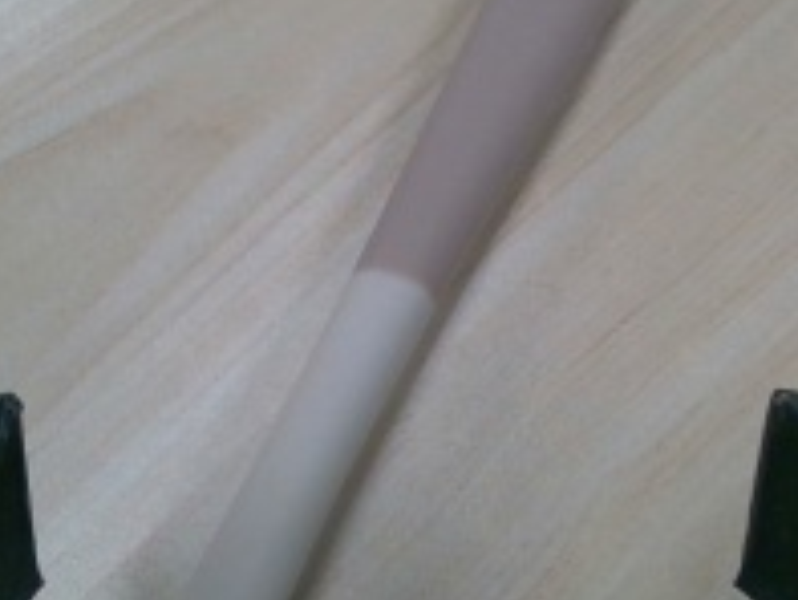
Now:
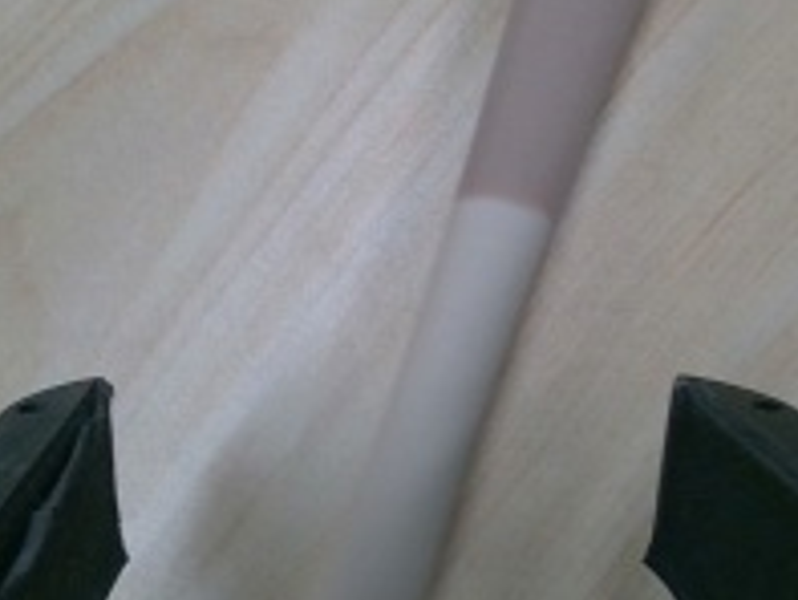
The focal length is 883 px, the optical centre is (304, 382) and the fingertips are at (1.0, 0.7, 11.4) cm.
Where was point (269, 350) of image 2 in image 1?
[182, 403]
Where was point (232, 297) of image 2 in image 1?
[155, 351]
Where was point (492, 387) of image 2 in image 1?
[368, 443]
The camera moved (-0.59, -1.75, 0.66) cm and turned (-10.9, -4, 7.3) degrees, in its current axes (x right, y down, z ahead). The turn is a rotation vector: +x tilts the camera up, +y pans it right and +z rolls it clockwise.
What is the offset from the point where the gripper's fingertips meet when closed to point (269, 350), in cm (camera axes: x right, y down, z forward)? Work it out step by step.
In image 1: (182, 403)
Lens distortion: small
With the camera's turn undone = (182, 403) rotated by (10.9, 4, -7.3) degrees = (236, 246)
Disparity in y = 246 − 350 = -104 px
Pixels from centre = 246 − 382 = -136 px
Depth = (focal length × move down − pixels from centre × move ahead) / disparity = (883 × (-1.75) − (-136) × 0.66) / (-104) = (-1545.25 − (-89.76)) / (-104) = -1455.49 / (-104) = 14.0 cm
Right of the camera = (x − centre x) × depth / focal length = (269 − 304) × 14.0 / 883 = -0.6 cm
Down from the camera = (y − centre y) × depth / focal length = (350 − 382) × 14.0 / 883 = -0.5 cm
Offset = (right, down, depth) − fingertips = (-0.6, -0.5, 14.0) − (1.0, 0.7, 11.4) = (-1.6, -1.2, 2.6) cm
Between the fingers? no
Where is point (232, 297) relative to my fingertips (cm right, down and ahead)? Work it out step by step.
In image 1: (155, 351)
Lens distortion: small
With the camera's turn undone = (155, 351) rotated by (10.9, 4, -7.3) degrees = (202, 197)
Disparity in y = 197 − 297 = -100 px
Pixels from centre = 197 − 382 = -185 px
Depth = (focal length × move down − pixels from centre × move ahead) / disparity = (883 × (-1.75) − (-185) × 0.66) / (-100) = (-1545.25 − (-122.1)) / (-100) = -1423.15 / (-100) = 14.2 cm
Right of the camera = (x − centre x) × depth / focal length = (232 − 304) × 14.2 / 883 = -1.2 cm
Down from the camera = (y − centre y) × depth / focal length = (297 − 382) × 14.2 / 883 = -1.4 cm
Offset = (right, down, depth) − fingertips = (-1.2, -1.4, 14.2) − (1.0, 0.7, 11.4) = (-2.2, -2.1, 2.8) cm
Between the fingers? no
